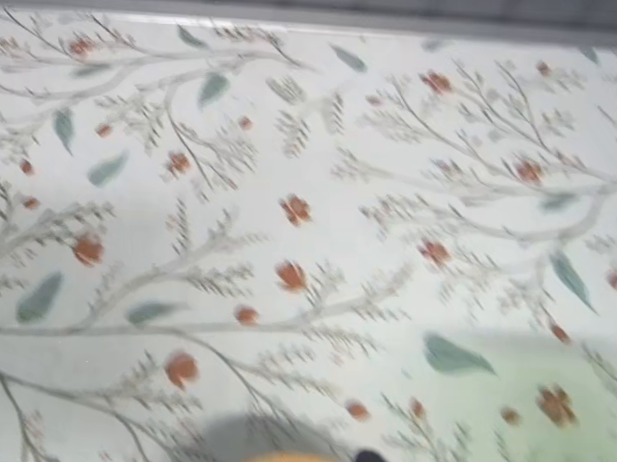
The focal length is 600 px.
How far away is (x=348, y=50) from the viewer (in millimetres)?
429

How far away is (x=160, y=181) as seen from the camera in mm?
333

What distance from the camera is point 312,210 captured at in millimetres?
352

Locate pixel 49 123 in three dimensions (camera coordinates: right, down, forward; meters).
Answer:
(-0.154, -0.059, 0.333)

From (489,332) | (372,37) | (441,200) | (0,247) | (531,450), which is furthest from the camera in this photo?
(372,37)

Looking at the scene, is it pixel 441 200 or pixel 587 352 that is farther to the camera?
pixel 441 200

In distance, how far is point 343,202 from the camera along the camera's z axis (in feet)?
1.18

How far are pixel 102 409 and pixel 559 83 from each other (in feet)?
1.18

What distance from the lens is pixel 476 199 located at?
387 millimetres

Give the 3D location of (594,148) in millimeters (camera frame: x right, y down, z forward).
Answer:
(165, -52, 434)

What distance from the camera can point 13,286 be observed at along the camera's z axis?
10.95 inches

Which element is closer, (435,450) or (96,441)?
(96,441)

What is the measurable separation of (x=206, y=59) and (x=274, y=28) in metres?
0.06

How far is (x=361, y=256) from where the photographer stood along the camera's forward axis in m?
0.34

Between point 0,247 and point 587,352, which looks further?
point 587,352

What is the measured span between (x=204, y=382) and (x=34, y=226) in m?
0.12

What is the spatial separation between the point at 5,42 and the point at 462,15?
351 millimetres

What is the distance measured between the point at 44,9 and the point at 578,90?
1.202 ft

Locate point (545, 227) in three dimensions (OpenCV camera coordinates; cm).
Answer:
(12.2, -0.5, 38.9)

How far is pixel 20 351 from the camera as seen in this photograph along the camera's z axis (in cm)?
26.5

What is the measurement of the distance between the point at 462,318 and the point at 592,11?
0.990 feet

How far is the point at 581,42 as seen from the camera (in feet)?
1.61

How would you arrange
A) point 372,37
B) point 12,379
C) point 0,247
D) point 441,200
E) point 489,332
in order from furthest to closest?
point 372,37 → point 441,200 → point 489,332 → point 0,247 → point 12,379
